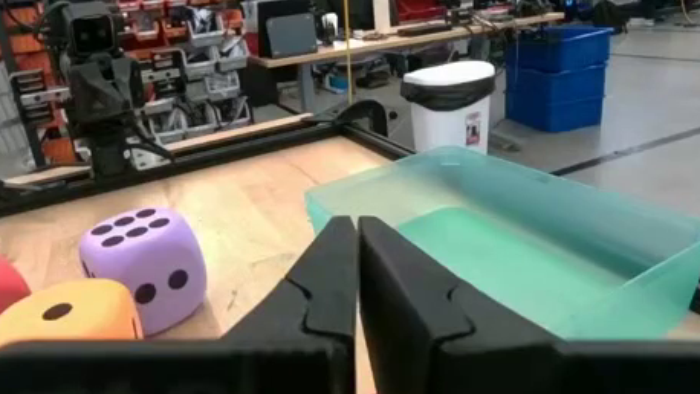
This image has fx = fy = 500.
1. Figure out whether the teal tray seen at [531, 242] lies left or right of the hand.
right
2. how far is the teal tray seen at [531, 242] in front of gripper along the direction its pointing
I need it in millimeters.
295
